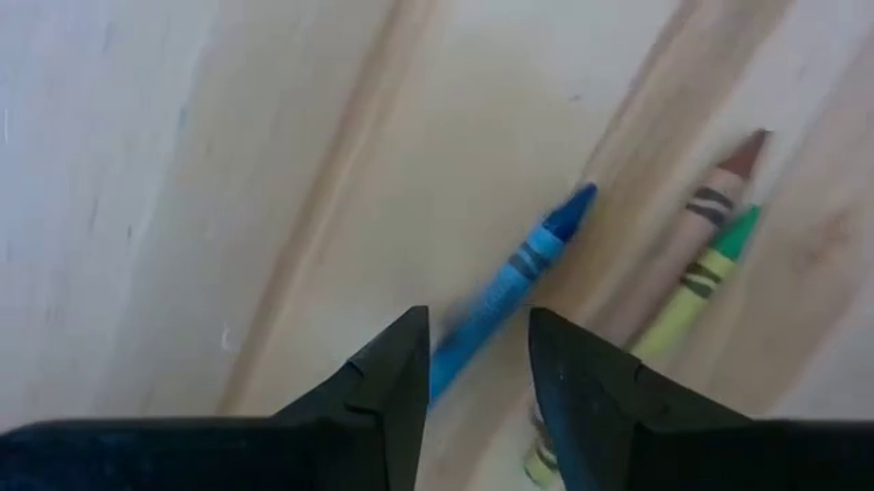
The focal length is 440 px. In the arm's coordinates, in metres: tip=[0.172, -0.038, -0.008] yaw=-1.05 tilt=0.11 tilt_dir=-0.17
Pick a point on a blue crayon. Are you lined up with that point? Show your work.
Blue crayon: at (512, 295)
Where the gripper would land: (481, 326)
Error right in the image ≈ 0.007 m
Error up in the image ≈ 0.009 m
Image right, in the arm's axes = (cos(yaw), sin(yaw)) = (cos(-1.05), sin(-1.05)) = (0.498, -0.867)
Image up, in the arm's axes = (-sin(yaw), cos(yaw)) = (0.867, 0.498)
Move = error right * image right + error up * image up = 0.007 * (0.498, -0.867) + 0.009 * (0.867, 0.498) = (0.011, -0.002) m
Target = tip + move = (0.172, -0.038) + (0.011, -0.002) = (0.183, -0.040) m
Length of the move = sqrt(0.011^2 + (-0.002)^2) = 0.011 m
Lined up (within 0.02 m)? 0.011 < 0.02, so yes
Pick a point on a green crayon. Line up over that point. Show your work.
Green crayon: at (697, 278)
Where the gripper would land: (481, 326)
Error right in the image ≈ 0.053 m
Error up in the image ≈ 0.011 m
Image right, in the arm's axes = (cos(yaw), sin(yaw)) = (cos(-1.05), sin(-1.05)) = (0.498, -0.867)
Image up, in the arm's axes = (-sin(yaw), cos(yaw)) = (0.867, 0.498)
Move = error right * image right + error up * image up = 0.053 * (0.498, -0.867) + 0.011 * (0.867, 0.498) = (0.036, -0.040) m
Target = tip + move = (0.172, -0.038) + (0.036, -0.040) = (0.208, -0.078) m
Length of the move = sqrt(0.036^2 + (-0.040)^2) = 0.054 m
Lined up before the move (within 0.02 m)? 0.054 >= 0.02, so no
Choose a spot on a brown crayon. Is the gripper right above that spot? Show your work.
Brown crayon: at (717, 205)
Where the gripper would land: (481, 326)
Error right in the image ≈ 0.057 m
Error up in the image ≈ 0.029 m
Image right, in the arm's axes = (cos(yaw), sin(yaw)) = (cos(-1.05), sin(-1.05)) = (0.498, -0.867)
Image up, in the arm's axes = (-sin(yaw), cos(yaw)) = (0.867, 0.498)
Move = error right * image right + error up * image up = 0.057 * (0.498, -0.867) + 0.029 * (0.867, 0.498) = (0.054, -0.035) m
Target = tip + move = (0.172, -0.038) + (0.054, -0.035) = (0.226, -0.073) m
Length of the move = sqrt(0.054^2 + (-0.035)^2) = 0.064 m
Lined up (within 0.02 m)? 0.064 >= 0.02, so no
